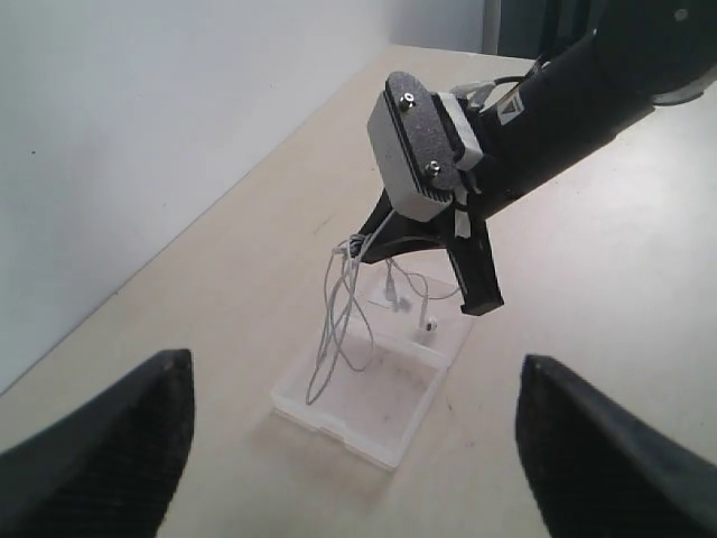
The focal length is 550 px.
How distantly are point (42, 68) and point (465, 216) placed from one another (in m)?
0.352

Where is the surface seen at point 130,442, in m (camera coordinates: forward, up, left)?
(0.089, -0.032, 0.036)

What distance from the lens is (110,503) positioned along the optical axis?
3.26 inches

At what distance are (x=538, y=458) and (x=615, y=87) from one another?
217 mm

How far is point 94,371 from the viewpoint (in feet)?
1.592

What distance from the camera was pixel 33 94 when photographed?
1.427 feet

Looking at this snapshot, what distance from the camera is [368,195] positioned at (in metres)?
0.643

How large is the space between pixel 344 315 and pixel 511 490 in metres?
0.201

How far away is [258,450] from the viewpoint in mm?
414

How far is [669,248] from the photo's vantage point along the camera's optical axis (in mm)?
531

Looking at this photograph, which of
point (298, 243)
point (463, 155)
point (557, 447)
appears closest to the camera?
point (557, 447)

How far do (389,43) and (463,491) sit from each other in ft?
2.566

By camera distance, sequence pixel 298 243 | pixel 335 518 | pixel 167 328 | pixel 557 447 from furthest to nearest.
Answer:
pixel 298 243 → pixel 167 328 → pixel 335 518 → pixel 557 447

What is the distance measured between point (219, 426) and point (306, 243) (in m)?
0.218

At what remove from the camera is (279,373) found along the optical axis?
1.525ft

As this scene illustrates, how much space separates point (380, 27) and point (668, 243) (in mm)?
586

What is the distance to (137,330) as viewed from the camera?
51.7 centimetres

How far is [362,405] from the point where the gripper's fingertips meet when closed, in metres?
0.328

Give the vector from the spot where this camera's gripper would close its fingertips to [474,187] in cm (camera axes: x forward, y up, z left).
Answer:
(19.9, 6.4, -6.6)

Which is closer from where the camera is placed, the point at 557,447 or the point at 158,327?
the point at 557,447

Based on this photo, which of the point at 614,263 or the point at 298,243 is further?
the point at 298,243

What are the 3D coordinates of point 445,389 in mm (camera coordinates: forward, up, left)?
(437, -115, -70)

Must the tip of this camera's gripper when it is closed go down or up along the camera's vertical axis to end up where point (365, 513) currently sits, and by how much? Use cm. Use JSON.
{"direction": "down", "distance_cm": 14.9}

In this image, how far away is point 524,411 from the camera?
0.115 meters

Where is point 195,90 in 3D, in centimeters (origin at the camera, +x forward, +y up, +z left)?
(58.6, 16.2, 17.0)

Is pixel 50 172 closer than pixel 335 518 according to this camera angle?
No

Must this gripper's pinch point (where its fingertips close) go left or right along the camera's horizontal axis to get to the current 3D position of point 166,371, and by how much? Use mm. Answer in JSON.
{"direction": "left", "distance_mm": 37}
